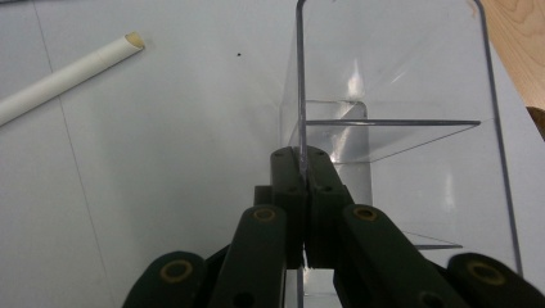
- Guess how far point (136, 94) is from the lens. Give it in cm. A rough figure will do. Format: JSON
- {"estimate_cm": 19}
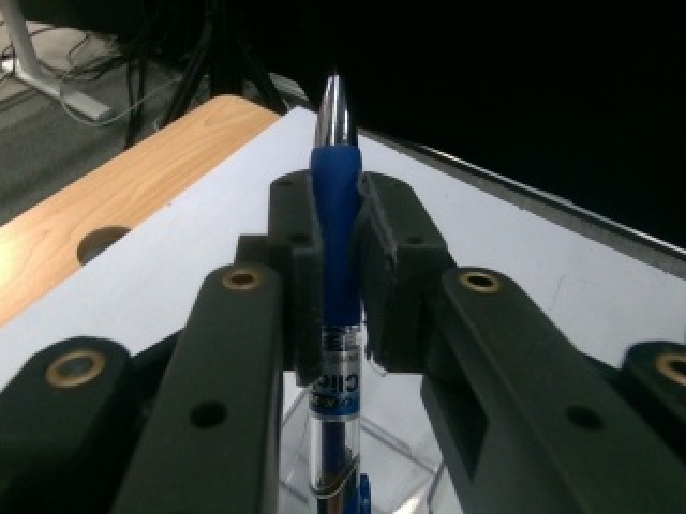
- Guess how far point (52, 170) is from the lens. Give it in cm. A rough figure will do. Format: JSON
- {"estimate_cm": 123}
